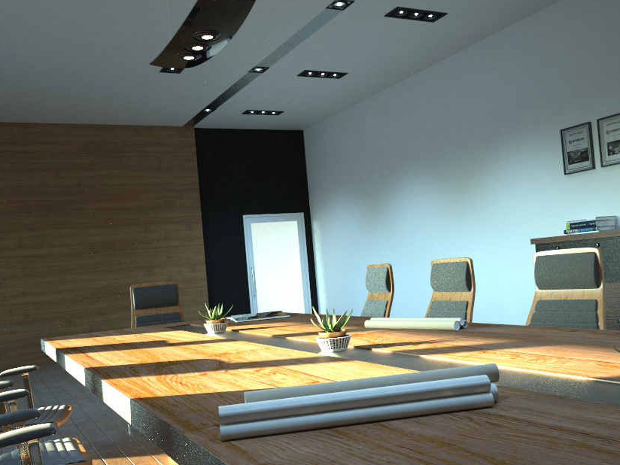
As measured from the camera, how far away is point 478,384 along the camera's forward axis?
1462 mm

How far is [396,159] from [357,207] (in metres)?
1.39

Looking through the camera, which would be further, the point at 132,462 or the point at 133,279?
the point at 133,279

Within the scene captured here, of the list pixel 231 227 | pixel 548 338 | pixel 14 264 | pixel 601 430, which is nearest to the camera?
pixel 601 430

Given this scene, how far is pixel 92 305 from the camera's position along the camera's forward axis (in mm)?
10581

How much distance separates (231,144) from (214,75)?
10.7ft

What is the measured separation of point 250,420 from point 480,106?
741 centimetres

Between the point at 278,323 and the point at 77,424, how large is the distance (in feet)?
7.71

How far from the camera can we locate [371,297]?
496 centimetres

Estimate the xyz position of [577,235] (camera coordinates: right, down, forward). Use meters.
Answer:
(2.43, 0.03, 6.00)

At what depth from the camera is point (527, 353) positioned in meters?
2.17

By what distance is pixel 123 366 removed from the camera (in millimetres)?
2763

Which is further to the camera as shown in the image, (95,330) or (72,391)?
(95,330)

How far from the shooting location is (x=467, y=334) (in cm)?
282

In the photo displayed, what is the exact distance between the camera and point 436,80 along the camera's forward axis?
29.4 ft

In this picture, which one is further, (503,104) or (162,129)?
(162,129)

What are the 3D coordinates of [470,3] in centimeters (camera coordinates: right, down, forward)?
(166, -236, 692)

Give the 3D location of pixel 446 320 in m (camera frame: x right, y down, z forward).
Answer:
(0.63, 0.41, 3.06)

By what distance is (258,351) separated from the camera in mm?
2870

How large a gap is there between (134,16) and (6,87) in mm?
2880

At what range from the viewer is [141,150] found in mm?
11137

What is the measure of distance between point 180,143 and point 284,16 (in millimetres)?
4990

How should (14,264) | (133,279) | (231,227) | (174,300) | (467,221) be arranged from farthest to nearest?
1. (231,227)
2. (133,279)
3. (14,264)
4. (467,221)
5. (174,300)
